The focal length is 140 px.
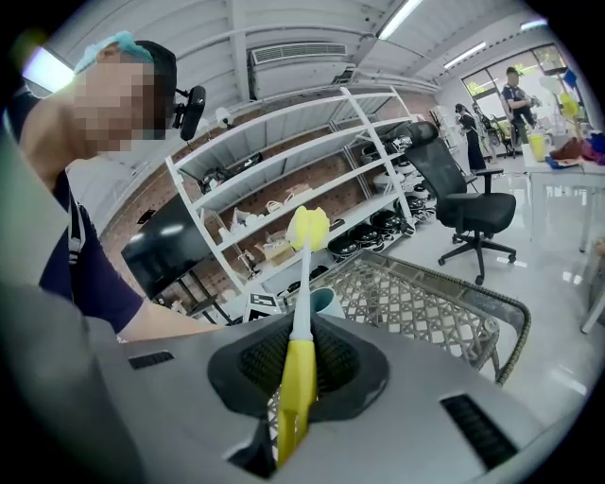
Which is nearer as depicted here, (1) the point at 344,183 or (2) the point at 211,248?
(2) the point at 211,248

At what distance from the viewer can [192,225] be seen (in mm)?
1174

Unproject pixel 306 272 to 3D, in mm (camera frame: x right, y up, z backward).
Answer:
(3, -30, -141)

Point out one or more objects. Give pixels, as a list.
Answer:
- black office chair (469, 202)
- yellow handle (295, 378)

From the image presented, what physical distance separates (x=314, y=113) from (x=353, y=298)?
72.48 inches

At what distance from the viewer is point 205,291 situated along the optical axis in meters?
1.39

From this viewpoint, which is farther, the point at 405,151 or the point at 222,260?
the point at 222,260

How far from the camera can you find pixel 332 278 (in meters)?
0.57

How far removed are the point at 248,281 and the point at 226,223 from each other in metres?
0.83

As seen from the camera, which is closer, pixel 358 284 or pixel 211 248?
pixel 358 284

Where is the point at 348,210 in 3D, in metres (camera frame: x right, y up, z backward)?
(0.628, 0.460, -1.923)

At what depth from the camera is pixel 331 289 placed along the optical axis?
297mm

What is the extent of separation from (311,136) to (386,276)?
2045 mm

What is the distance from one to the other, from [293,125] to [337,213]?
123.8cm

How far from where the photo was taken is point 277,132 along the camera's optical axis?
4.463 ft

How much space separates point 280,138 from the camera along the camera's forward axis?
1530 millimetres

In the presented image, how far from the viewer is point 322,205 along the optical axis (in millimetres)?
1885

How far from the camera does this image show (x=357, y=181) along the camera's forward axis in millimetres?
1926
